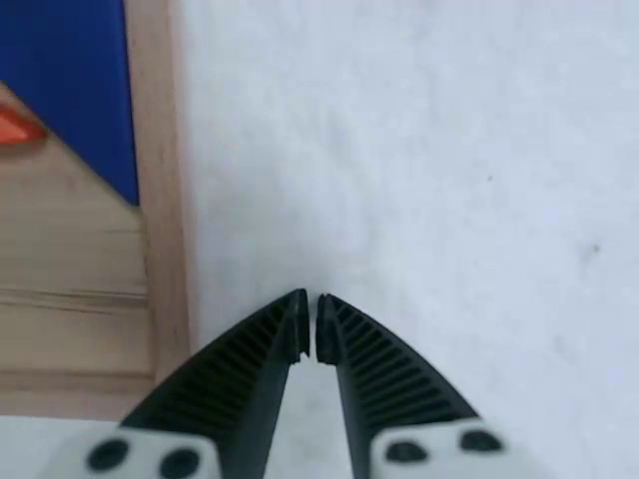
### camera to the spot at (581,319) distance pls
Around 12.8 centimetres

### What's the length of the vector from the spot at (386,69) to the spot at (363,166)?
Around 2.4 centimetres

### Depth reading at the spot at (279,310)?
Around 11.6 centimetres

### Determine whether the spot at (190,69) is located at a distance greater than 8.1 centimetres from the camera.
Yep

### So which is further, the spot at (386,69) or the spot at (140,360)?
The spot at (140,360)

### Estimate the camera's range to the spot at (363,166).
Around 11.5 centimetres

